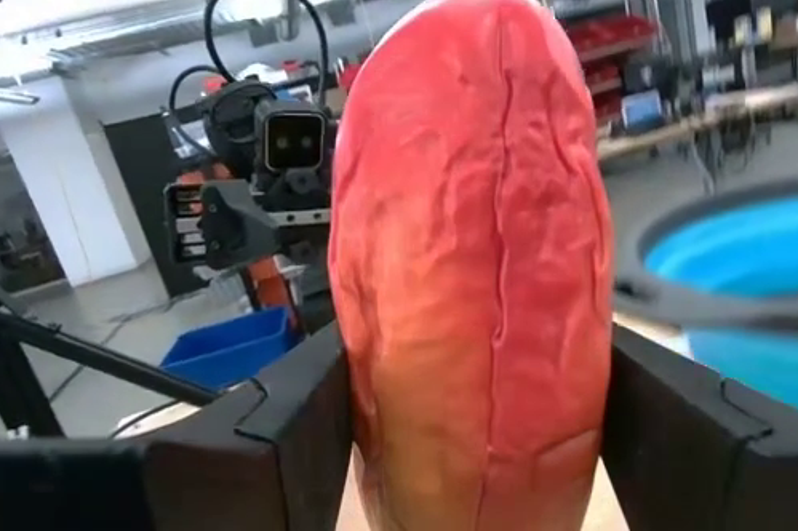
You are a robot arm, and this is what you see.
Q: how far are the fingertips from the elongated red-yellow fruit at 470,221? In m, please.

0.040 metres.

